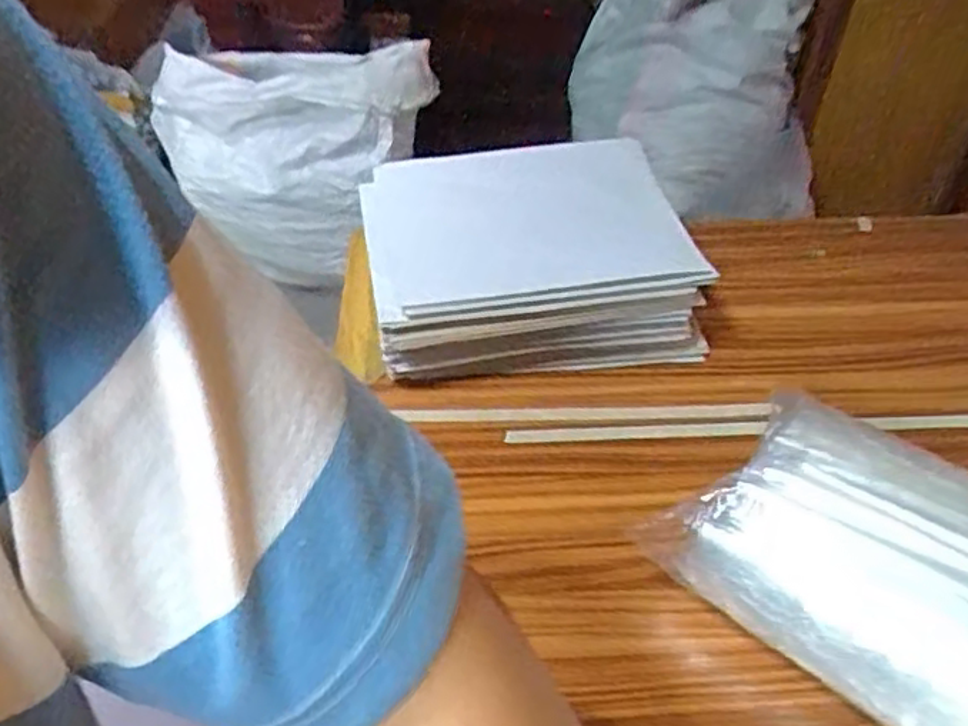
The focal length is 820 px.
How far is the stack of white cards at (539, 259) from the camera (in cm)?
73.2
